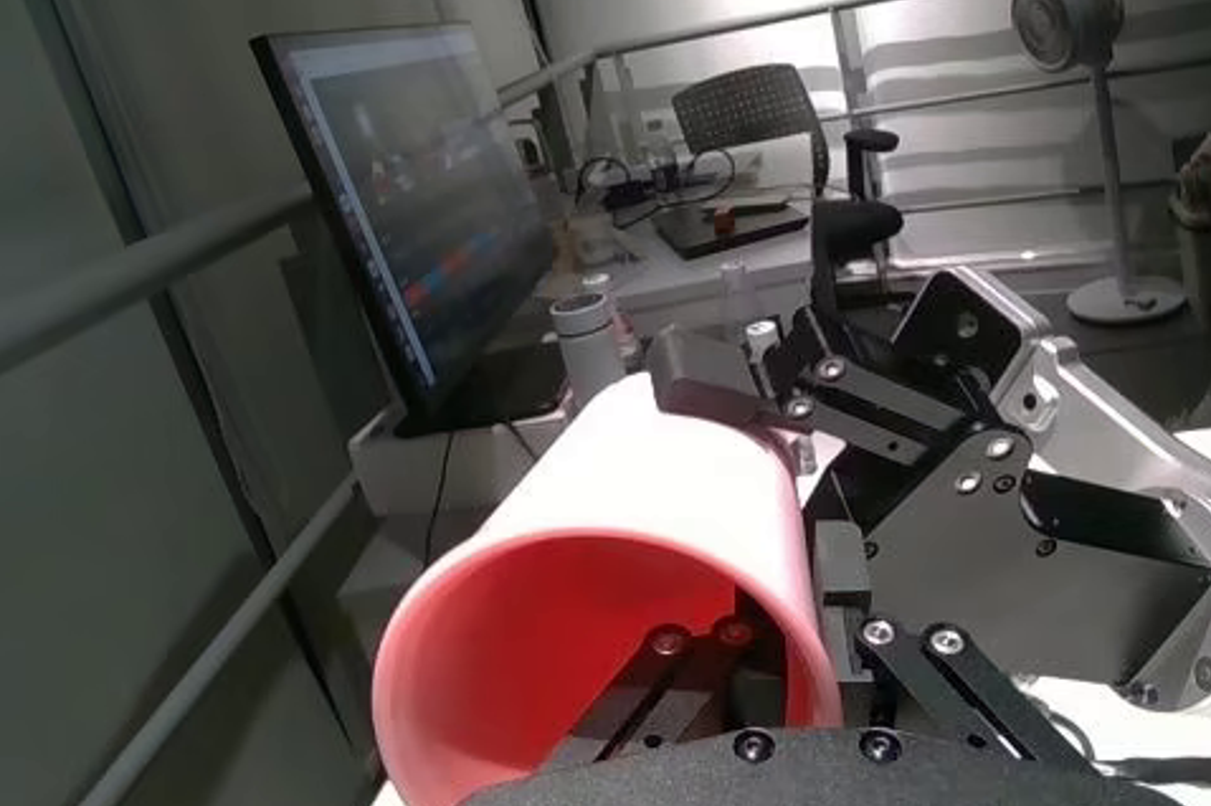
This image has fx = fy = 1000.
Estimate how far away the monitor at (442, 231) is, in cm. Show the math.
Real size ≈ 35.8 cm
Opposite edges: (358, 31), (489, 342)
Size in pixels = √((489 - 358)² + (342 - 31)²) = 337 px
Depth = focal length × real size / size in pixels = 1000 × 35.8 / 337 = 106.2 cm
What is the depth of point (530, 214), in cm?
144.0
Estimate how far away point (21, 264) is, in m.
0.98
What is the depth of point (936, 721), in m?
0.13
